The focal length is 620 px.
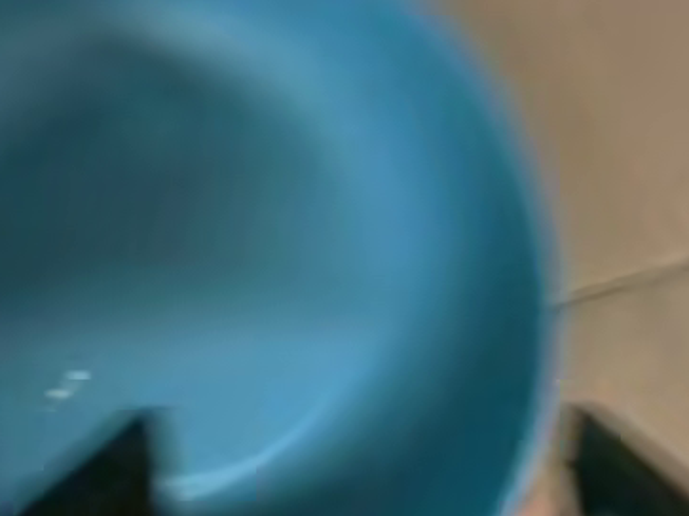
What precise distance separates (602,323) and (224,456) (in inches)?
6.04

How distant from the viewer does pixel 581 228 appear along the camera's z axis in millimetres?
227

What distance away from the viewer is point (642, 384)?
0.248m

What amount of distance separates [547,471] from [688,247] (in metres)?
0.101

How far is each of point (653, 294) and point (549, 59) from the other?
0.095 metres

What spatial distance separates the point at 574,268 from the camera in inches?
9.44

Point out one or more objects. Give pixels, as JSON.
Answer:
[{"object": "large blue bowl", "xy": [152, 179]}]

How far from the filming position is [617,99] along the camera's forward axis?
7.44 inches

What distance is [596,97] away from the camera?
193 mm

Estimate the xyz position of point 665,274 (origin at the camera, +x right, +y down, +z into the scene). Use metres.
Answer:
(0.115, 0.006, 0.215)

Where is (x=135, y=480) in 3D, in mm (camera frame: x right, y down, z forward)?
(-26, 28, 79)

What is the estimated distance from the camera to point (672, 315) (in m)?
0.222

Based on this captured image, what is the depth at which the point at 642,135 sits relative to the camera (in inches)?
7.49

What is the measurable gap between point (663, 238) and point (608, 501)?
6.17 inches

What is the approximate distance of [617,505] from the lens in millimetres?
72
